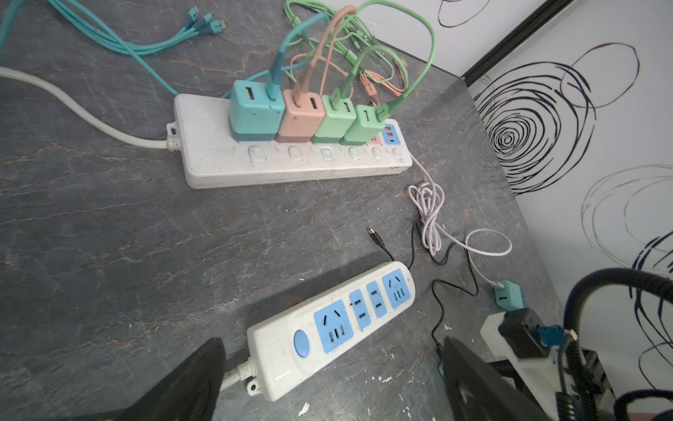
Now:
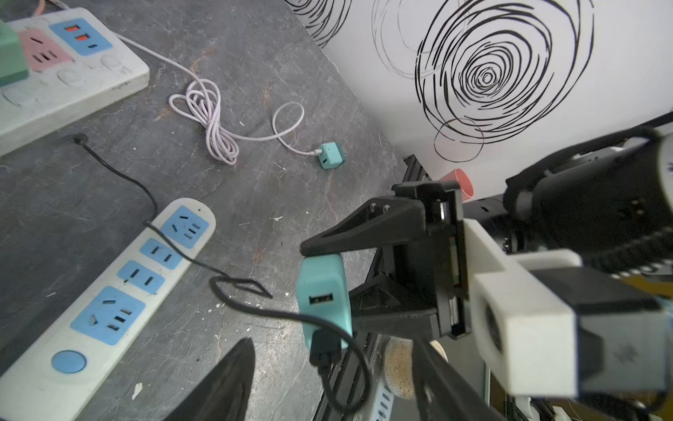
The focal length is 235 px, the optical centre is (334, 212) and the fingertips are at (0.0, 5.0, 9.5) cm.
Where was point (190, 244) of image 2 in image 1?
[394, 304]
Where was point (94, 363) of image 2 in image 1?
[310, 359]
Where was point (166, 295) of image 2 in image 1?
[365, 337]
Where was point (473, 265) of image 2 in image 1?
out of view
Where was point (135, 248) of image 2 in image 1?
[365, 282]
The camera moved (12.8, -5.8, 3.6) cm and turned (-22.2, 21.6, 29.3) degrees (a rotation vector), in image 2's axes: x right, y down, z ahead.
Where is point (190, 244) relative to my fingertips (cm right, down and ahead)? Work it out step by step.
Same point in image 1: (394, 304)
Lens distortion: small
With the camera's turn undone = (394, 304) rotated by (22.2, -21.6, -29.3) degrees = (318, 194)
Disparity in x = 318 − 190 = 128 px
Pixels from centre = 318 − 334 = -16 px
Depth = (focal length × move right − pixels from centre × move ahead) ÷ disparity = (235 × 12.8 − (-16) × 3.6) ÷ 128 = (3008 − (-57.6)) ÷ 128 = 3065.6 ÷ 128 = 23.9 cm
Right of the camera ≈ -14.6 cm
Down from the camera ≈ 3.0 cm
Offset = (right, down, depth) − fingertips = (-14.6, 3.0, 23.9) − (0.0, 5.0, 9.5) = (-14.6, -2.0, 14.4) cm
Between the fingers? no
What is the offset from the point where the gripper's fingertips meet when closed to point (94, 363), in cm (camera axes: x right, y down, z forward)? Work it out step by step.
Same point in image 1: (310, 359)
Lens distortion: small
With the camera's turn undone = (310, 359) rotated by (22.2, -21.6, -29.3) degrees = (276, 275)
Disparity in x = 276 − 94 = 182 px
Pixels from centre = 276 − 334 = -58 px
Depth = (focal length × move right − pixels from centre × move ahead) ÷ disparity = (235 × 12.8 − (-58) × 3.6) ÷ 182 = (3008 − (-208.8)) ÷ 182 = 3216.8 ÷ 182 = 17.7 cm
Right of the camera ≈ -18.1 cm
Down from the camera ≈ 10.7 cm
Offset = (right, down, depth) − fingertips = (-18.1, 10.7, 17.7) − (0.0, 5.0, 9.5) = (-18.1, 5.7, 8.2) cm
Between the fingers? no
